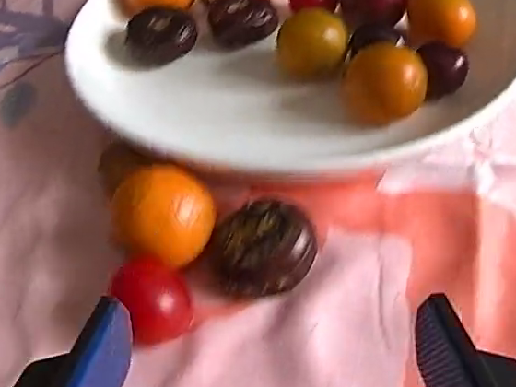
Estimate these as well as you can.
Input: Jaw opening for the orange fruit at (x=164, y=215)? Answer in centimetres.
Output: To grasp the orange fruit at (x=164, y=215), the gripper must open about 3.9 cm.
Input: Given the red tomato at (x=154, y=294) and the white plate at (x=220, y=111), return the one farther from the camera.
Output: Out of the red tomato at (x=154, y=294) and the white plate at (x=220, y=111), the one further from the camera is the white plate.
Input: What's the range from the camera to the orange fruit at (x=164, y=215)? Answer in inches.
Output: From the viewpoint of this photo, the orange fruit at (x=164, y=215) is 7.9 in away.
